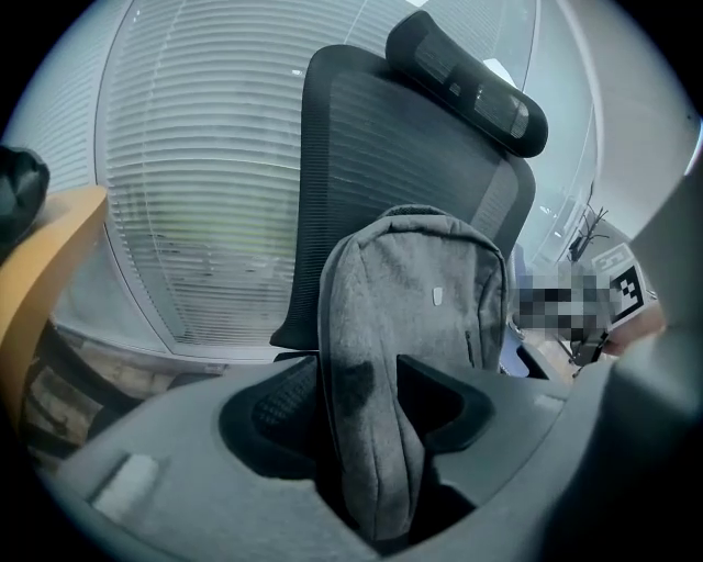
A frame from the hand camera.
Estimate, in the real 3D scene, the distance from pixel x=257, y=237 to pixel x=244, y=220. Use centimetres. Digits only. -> 5.2
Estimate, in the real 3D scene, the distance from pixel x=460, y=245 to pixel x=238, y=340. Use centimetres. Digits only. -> 69.1
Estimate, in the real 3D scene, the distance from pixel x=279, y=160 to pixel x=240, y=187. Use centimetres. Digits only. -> 9.8
